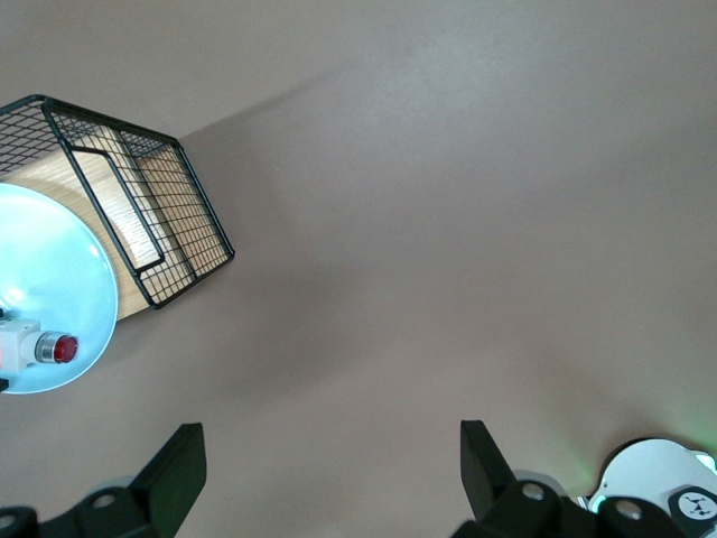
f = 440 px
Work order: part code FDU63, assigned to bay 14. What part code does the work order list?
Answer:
The work order lists part code FDU63.
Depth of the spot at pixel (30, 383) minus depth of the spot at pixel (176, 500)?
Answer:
The gap is 25.2 cm.
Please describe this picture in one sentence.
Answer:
A robot's-eye view of a plain greyish surface shows a black wire rack with wood, a light blue round dish holding a white item with a red end, black gripper parts along the bottom edge, and a white device in the lower right corner.
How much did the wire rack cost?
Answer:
The photo can't show that.
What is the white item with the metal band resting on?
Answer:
It is on the light blue plate.
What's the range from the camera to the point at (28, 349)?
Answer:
That's 37.0 cm.
